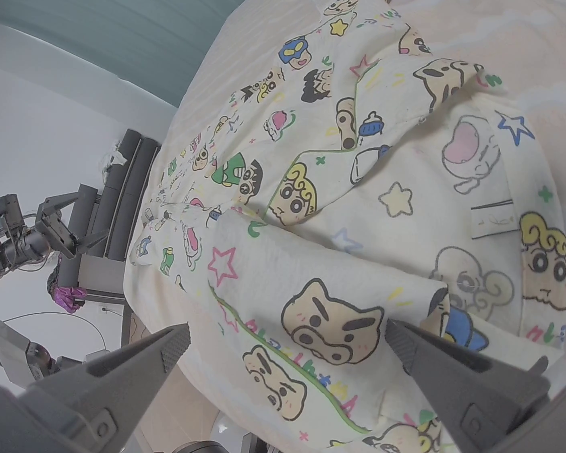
In this image, the depth of the spot at pixel (271, 247) is roughly 0.115 m.
In the depth comparison of the spot at pixel (397, 219) and the spot at pixel (285, 152), the closer one is the spot at pixel (397, 219).
From the viewpoint of this photo, the spot at pixel (241, 326) is 0.123 m away.
